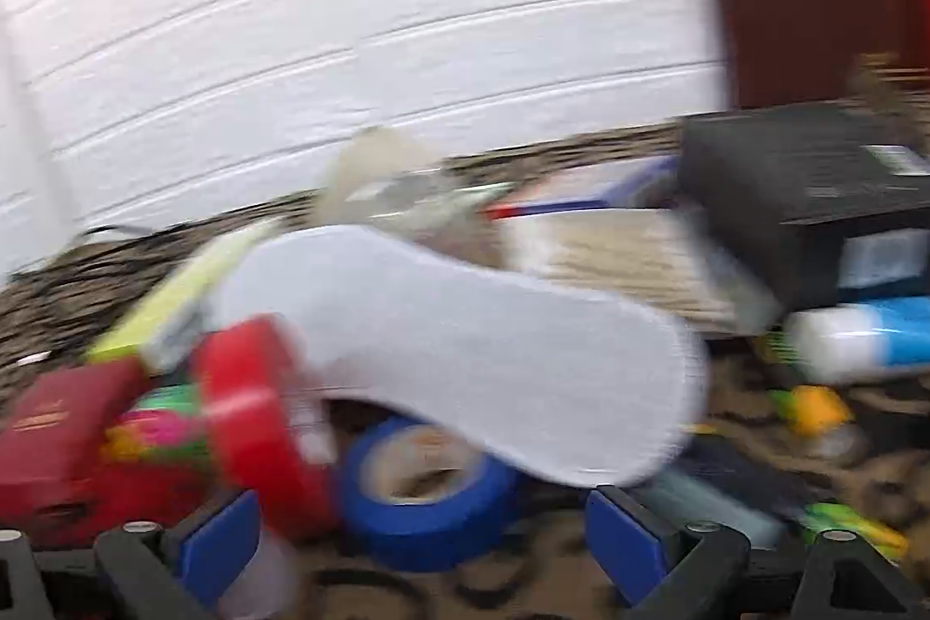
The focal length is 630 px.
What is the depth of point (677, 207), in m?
0.252
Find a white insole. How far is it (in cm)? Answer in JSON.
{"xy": [582, 387], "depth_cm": 17.4}
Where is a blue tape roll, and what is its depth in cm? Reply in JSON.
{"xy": [435, 534], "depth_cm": 16.3}
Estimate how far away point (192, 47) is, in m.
0.463
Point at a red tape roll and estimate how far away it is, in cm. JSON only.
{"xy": [268, 429], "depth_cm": 15.9}
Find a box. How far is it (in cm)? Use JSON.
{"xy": [805, 192], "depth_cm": 17.4}
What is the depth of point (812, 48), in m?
0.452
